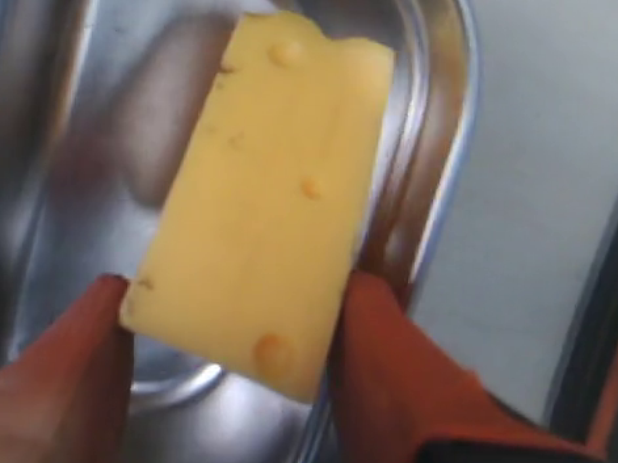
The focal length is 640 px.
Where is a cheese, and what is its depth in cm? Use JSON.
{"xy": [239, 282], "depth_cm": 9.9}
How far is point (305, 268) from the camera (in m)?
0.10
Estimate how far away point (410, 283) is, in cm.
12.4
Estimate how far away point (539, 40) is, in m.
0.19
